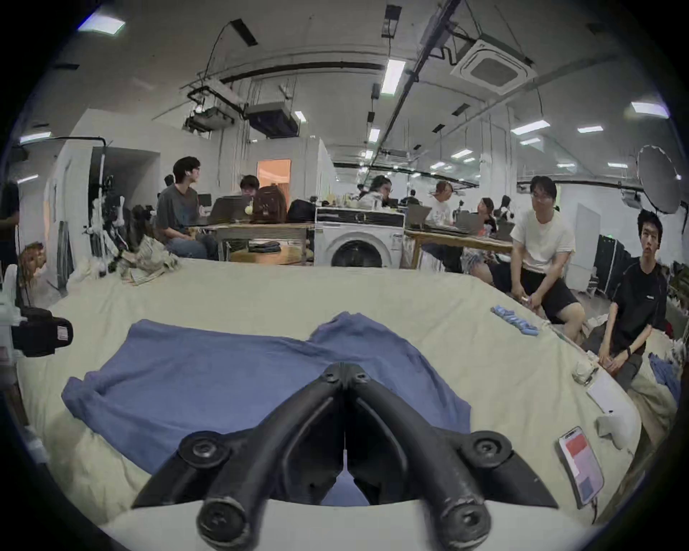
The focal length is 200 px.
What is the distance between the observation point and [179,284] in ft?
1.993

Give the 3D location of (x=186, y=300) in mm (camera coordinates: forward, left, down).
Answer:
(504, 486, 77)

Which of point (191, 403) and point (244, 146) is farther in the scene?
point (244, 146)

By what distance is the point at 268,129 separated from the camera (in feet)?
14.689

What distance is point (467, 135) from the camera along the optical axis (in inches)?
199.19

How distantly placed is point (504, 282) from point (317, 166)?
590.4cm

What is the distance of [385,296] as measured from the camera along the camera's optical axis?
0.656 metres

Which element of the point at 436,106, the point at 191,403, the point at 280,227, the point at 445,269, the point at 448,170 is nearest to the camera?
the point at 191,403

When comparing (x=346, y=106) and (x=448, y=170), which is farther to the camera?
(x=448, y=170)

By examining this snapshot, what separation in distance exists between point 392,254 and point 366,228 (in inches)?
9.66

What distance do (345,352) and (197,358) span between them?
287 mm

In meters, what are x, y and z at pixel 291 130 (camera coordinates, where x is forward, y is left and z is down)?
(4.850, 1.537, -4.225)

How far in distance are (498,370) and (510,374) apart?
0.097 feet

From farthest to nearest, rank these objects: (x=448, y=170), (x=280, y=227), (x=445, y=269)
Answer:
(x=448, y=170) > (x=445, y=269) > (x=280, y=227)

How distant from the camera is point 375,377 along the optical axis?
0.980ft

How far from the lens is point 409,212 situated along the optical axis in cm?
155.0

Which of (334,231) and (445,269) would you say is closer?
(334,231)

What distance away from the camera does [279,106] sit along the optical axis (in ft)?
12.105

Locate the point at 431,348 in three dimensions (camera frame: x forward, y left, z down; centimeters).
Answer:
(39.4, -18.7, 15.5)

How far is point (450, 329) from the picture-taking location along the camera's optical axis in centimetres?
46.6

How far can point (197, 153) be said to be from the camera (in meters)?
3.975

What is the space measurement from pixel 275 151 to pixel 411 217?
5.629 meters

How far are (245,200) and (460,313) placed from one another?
5.438 ft
